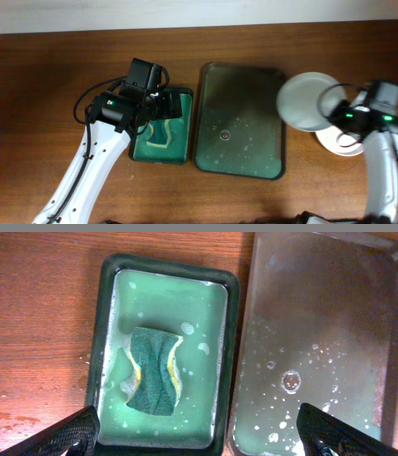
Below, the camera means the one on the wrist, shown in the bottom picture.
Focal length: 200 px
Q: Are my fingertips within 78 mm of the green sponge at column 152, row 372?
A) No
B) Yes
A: A
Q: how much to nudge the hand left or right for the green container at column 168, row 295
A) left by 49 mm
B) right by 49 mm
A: A
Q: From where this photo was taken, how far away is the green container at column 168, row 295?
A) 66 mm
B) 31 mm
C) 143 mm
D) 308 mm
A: D
